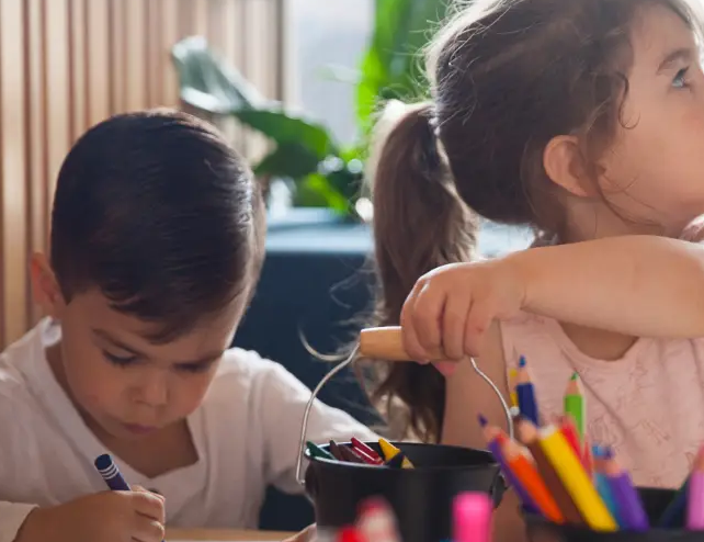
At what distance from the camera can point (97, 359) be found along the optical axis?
1075mm

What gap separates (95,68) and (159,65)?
19 centimetres

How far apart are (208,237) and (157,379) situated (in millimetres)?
126

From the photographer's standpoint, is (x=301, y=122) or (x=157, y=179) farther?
(x=301, y=122)

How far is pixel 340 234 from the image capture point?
65.0 inches

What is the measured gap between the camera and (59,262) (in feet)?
3.63

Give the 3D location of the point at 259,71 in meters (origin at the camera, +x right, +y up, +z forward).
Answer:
(-0.14, 0.30, 1.98)

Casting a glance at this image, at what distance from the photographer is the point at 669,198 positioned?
1.04 m

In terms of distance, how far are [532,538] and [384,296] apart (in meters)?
0.63

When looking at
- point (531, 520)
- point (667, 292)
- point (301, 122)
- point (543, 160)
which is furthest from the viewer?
point (301, 122)

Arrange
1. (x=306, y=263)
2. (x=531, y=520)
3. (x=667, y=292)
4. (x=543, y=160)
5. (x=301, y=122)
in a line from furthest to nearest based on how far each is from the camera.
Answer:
(x=301, y=122), (x=306, y=263), (x=543, y=160), (x=667, y=292), (x=531, y=520)

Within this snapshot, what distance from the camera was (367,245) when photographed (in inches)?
60.2

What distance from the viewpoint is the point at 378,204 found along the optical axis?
116 centimetres

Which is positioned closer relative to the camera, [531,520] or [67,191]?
[531,520]

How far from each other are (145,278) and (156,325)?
0.13 feet

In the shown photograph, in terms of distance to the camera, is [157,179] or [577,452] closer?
[577,452]

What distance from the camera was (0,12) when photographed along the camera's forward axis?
1295mm

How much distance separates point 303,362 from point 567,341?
0.48m

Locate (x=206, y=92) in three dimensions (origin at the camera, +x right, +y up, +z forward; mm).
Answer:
(-182, 224, 1652)

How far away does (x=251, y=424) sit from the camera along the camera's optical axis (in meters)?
1.24

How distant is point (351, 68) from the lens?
9.20 ft

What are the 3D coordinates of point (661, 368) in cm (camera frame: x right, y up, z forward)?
(26, -8, 106)

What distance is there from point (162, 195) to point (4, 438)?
0.28 m
